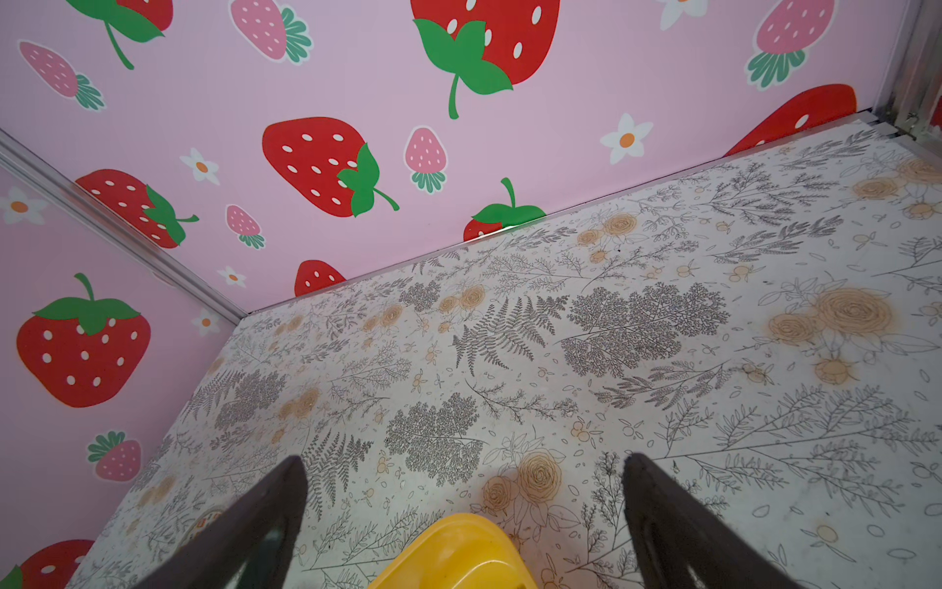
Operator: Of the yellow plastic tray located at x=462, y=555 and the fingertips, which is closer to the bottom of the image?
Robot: the yellow plastic tray located at x=462, y=555
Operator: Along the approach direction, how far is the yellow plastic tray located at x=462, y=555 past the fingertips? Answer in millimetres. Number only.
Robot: 80
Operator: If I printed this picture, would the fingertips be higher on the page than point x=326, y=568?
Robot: yes
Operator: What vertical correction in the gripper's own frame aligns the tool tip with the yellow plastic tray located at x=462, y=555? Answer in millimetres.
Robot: 205 down
